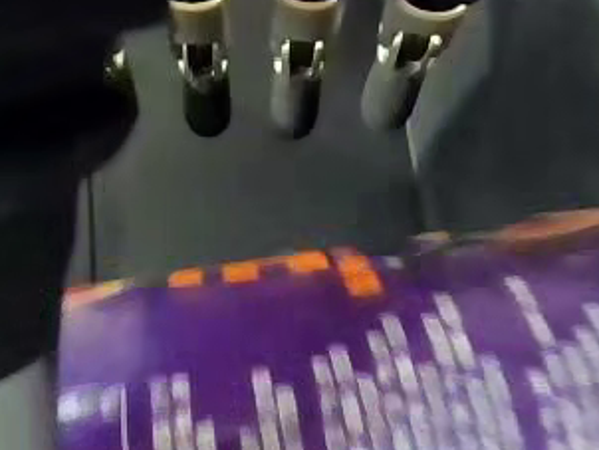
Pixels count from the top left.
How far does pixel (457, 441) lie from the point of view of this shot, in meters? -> 0.086 m
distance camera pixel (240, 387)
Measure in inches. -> 3.4 in
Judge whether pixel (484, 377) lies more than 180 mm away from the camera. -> nope
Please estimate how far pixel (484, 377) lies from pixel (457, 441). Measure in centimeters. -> 1.0 cm
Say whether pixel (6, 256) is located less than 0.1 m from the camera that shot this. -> yep
